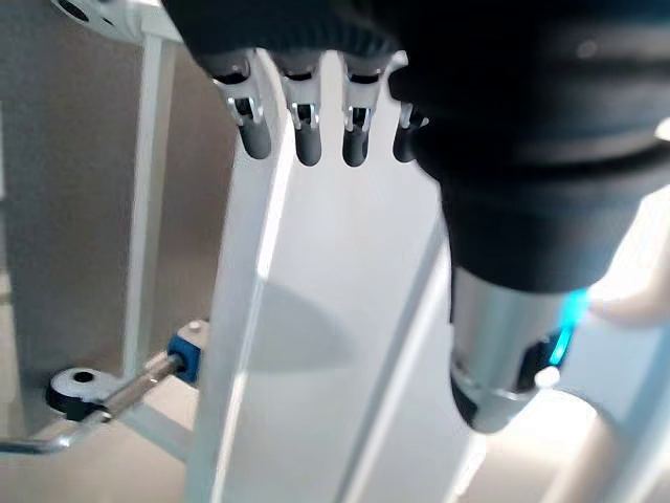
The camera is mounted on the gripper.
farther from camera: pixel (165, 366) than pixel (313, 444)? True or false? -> true
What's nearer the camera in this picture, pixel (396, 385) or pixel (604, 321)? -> pixel (604, 321)
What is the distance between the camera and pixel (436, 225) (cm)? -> Depth: 21.8 centimeters.
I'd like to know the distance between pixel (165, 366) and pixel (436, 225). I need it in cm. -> Close to 32.1 centimeters.
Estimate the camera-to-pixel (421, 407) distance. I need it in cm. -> Pixel (421, 407) sits about 24.4 centimeters away.
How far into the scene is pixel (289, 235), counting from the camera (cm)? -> Estimated at 24.7 centimeters.
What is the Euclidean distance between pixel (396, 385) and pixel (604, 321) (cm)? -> roughly 13.9 centimeters
